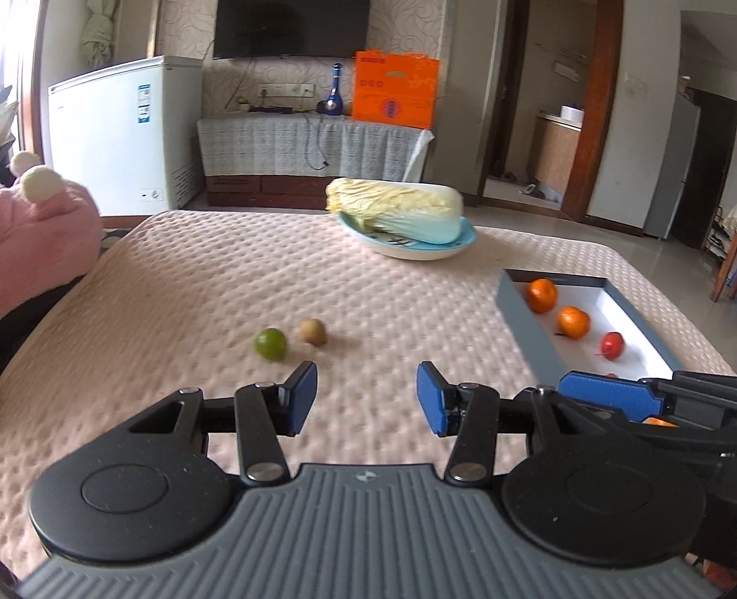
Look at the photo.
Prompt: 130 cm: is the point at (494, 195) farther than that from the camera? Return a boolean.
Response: true

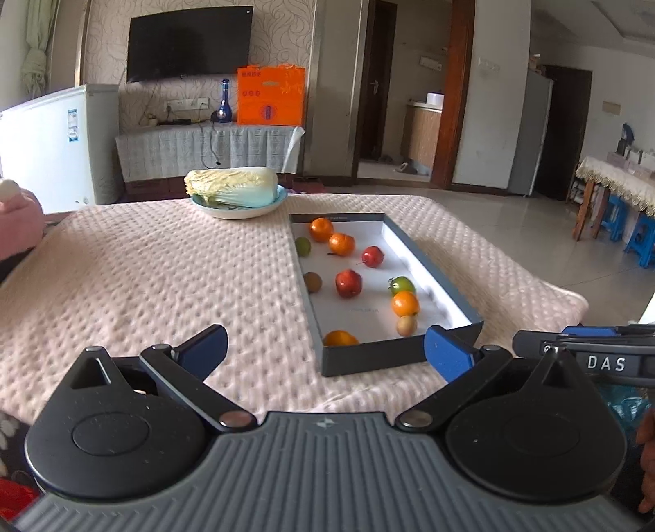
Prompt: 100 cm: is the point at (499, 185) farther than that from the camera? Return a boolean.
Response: true

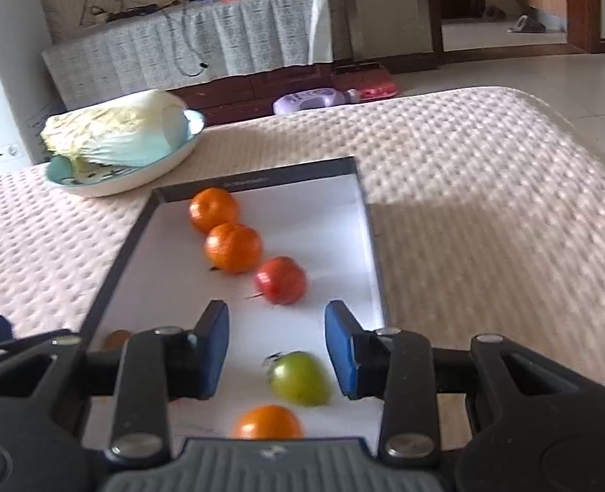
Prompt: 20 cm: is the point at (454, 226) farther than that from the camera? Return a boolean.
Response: true

